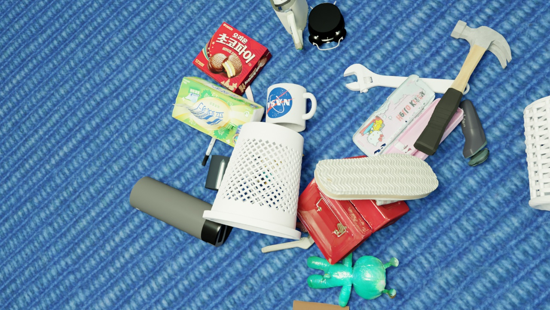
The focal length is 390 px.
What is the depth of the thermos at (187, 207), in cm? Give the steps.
Edges: (132, 187), (229, 234)
Physical size across the view ≈ 25.1 cm
Size in the image = √((229 - 132)² + (234 - 187)²) = 108 px
Depth = focal length × physical size / size in the image = 390 × 25.1 / 108 = 90.6 cm
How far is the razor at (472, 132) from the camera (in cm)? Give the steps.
Edges: (464, 100), (478, 164)
Physical size across the view ≈ 13.7 cm
Size in the image = √((478 - 464)² + (164 - 100)²) = 66 px
Depth = focal length × physical size / size in the image = 390 × 13.7 / 66 = 81.0 cm
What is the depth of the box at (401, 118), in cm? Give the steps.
Edges: (353, 140), (439, 99)
Physical size across the view ≈ 20.5 cm
Size in the image = √((439 - 353)² + (140 - 99)²) = 95 px
Depth = focal length × physical size / size in the image = 390 × 20.5 / 95 = 84.2 cm
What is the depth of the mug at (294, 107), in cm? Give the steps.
Edges: (266, 107), (316, 107)
Physical size across the view ≈ 11.4 cm
Size in the image = 316 - 266 = 50 px
Depth = focal length × physical size / size in the image = 390 × 11.4 / 50 = 88.9 cm
